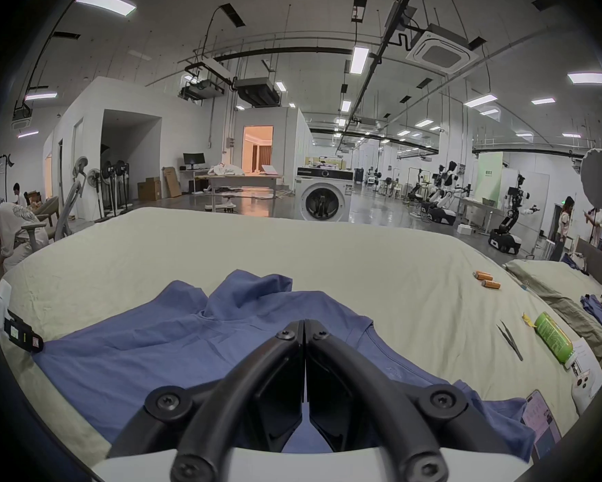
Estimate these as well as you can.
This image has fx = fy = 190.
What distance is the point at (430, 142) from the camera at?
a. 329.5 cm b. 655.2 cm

b

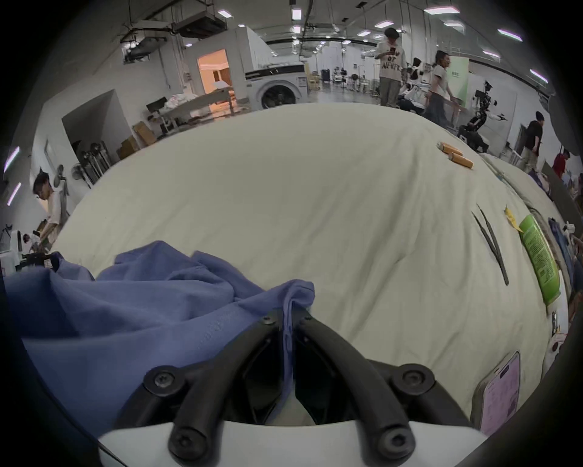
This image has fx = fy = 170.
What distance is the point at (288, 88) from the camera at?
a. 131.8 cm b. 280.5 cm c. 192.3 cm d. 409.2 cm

a

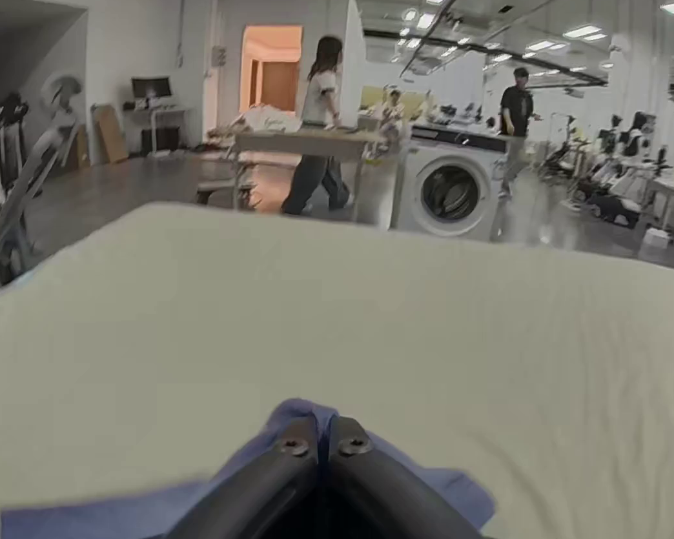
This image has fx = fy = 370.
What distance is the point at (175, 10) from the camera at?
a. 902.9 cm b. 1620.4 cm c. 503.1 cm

c

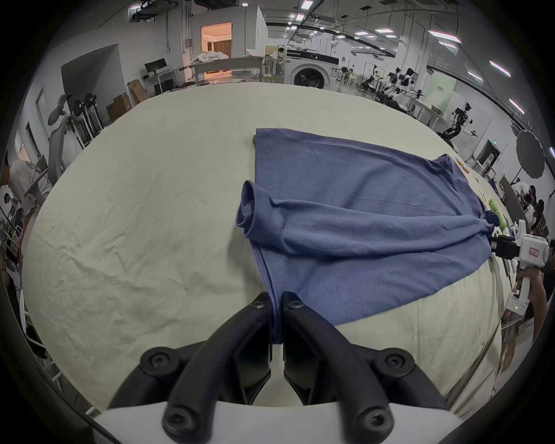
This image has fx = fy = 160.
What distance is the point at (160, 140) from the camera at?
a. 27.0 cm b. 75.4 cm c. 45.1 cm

a

